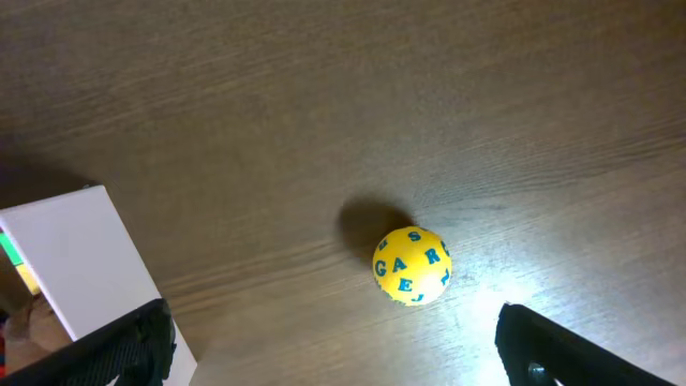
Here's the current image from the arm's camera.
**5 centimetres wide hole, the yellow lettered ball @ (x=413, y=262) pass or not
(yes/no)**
No

